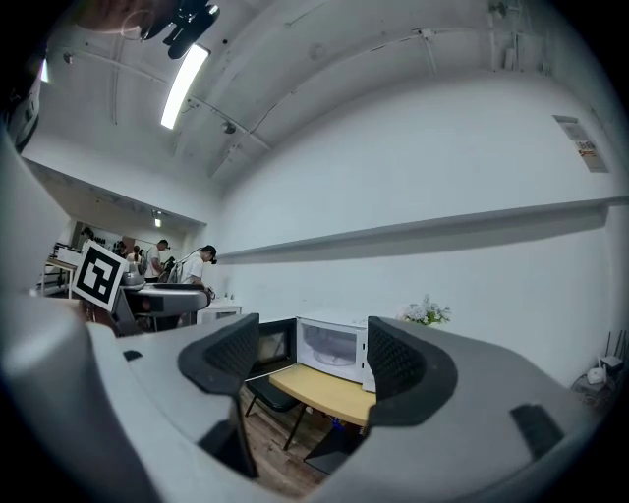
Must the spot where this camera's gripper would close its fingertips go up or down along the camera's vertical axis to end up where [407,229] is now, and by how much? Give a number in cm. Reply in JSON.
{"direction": "up", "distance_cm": 17.3}

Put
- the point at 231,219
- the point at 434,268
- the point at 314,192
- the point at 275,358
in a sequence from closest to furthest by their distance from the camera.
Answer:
the point at 275,358 < the point at 434,268 < the point at 314,192 < the point at 231,219

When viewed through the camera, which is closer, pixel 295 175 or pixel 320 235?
pixel 320 235

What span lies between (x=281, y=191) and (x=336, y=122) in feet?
3.217

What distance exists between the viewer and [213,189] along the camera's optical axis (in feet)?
9.077

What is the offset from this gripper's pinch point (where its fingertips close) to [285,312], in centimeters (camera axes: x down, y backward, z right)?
(57.0, -123.7, -27.8)

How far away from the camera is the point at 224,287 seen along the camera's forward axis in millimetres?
2234

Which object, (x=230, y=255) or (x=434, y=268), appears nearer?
(x=434, y=268)

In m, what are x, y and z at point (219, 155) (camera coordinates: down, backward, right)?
(-1.753, -2.257, -1.808)

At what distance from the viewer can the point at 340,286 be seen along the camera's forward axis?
1085mm

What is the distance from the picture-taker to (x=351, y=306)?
99.9 centimetres

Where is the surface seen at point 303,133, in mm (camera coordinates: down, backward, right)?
(-1489, -1635, -155)

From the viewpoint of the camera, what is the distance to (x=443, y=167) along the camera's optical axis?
0.664 m

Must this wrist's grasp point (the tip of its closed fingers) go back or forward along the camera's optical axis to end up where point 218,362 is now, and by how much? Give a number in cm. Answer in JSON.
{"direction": "back", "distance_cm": 5.8}

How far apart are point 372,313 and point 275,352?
647mm

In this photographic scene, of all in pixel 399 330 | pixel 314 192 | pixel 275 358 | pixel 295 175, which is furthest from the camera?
pixel 295 175

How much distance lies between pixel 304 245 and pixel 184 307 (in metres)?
1.242

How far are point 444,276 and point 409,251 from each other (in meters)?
0.263

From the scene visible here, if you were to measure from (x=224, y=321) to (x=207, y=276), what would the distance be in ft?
11.640

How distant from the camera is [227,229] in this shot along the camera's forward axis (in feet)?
7.473

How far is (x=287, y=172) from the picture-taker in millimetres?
1582

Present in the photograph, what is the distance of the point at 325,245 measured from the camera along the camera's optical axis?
1.250 metres

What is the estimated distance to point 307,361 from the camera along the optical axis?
1.974 feet

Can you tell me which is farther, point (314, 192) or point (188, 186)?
point (188, 186)

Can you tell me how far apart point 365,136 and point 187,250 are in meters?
4.516

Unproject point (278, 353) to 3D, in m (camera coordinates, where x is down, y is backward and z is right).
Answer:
(0.479, -0.584, -0.166)

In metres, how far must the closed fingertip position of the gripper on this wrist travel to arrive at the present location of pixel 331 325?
0.539
